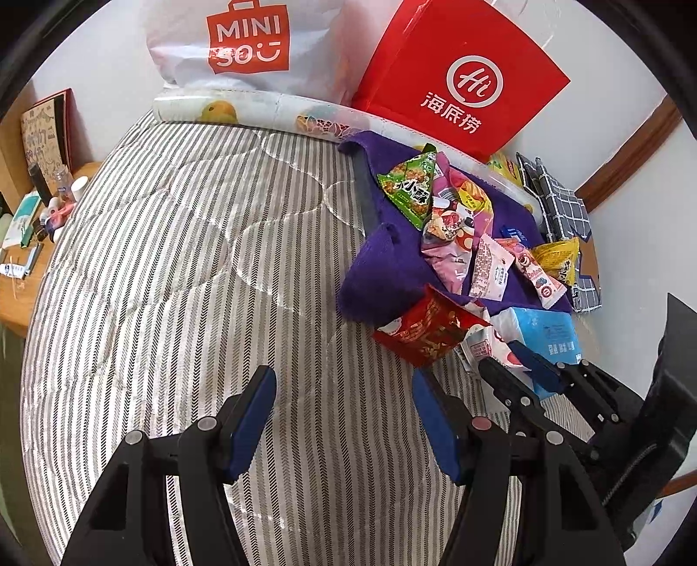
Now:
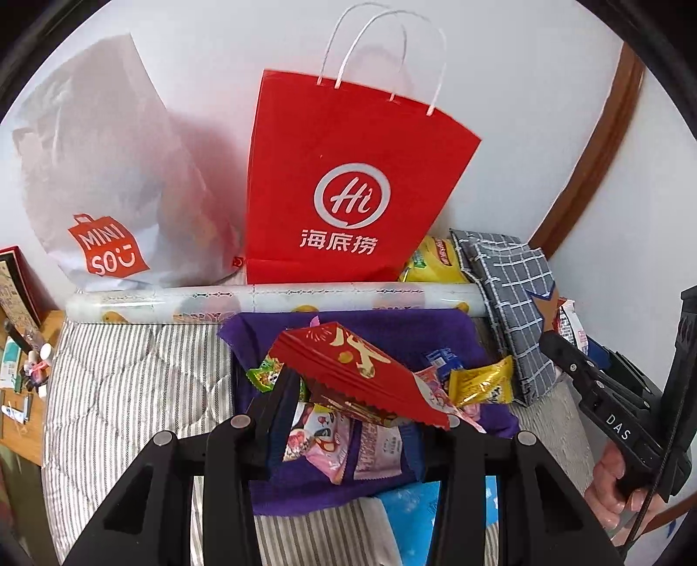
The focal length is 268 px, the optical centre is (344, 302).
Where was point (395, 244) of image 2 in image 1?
[491, 133]
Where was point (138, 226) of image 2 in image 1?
[304, 26]
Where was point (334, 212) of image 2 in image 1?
[459, 87]
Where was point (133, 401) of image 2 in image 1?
[227, 184]
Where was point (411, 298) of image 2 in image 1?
[496, 180]
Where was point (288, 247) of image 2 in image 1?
[410, 102]
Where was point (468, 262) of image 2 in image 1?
[530, 181]
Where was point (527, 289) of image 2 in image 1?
[571, 225]
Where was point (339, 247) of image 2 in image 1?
[450, 117]
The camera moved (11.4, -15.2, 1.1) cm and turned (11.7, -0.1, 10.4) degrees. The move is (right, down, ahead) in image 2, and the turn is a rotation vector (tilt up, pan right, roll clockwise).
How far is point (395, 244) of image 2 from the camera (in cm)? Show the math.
In image 1: (491, 133)
Lens distortion: too large to triangulate
Estimated depth ≈ 34.0 cm
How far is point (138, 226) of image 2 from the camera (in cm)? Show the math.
In image 1: (304, 26)
Lens distortion: too large to triangulate
Estimated depth ≈ 19.5 cm
